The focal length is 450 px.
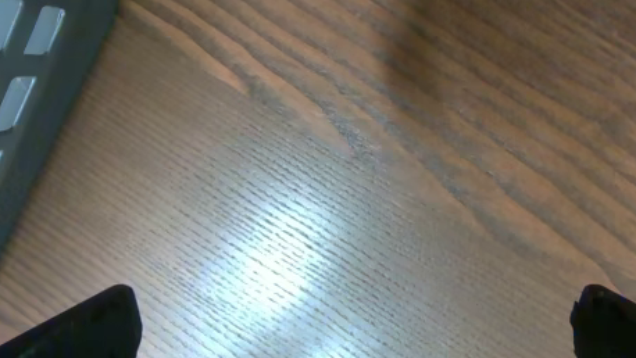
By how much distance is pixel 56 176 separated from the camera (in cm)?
25.5

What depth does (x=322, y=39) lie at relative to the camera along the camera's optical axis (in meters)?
0.212

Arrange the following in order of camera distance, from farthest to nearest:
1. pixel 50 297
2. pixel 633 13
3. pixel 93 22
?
pixel 50 297
pixel 93 22
pixel 633 13

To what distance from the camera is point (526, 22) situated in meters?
0.191

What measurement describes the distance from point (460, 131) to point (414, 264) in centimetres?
6.9

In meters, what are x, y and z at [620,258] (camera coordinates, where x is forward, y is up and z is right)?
(0.201, -0.038, 0.141)

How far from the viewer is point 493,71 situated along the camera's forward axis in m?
0.198

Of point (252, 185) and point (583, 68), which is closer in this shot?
point (583, 68)

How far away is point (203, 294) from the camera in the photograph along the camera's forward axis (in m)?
0.249

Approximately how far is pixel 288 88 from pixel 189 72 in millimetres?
51

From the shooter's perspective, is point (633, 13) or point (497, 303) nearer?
point (633, 13)

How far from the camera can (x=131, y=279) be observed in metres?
0.257

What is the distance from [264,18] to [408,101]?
8.0 centimetres

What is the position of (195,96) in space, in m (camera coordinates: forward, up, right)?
(0.230, 0.042, -0.061)

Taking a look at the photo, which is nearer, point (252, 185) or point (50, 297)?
point (252, 185)

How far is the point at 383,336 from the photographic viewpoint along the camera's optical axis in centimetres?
23.2

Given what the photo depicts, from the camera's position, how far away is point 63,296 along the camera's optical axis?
0.879ft

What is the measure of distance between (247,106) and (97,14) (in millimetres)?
80

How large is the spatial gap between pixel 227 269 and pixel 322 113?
0.319ft

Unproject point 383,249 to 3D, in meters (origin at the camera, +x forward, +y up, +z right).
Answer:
(0.224, -0.035, 0.033)

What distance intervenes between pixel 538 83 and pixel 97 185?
0.229 m

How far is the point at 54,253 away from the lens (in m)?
0.264

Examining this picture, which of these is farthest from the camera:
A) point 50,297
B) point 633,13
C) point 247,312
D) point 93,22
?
point 50,297
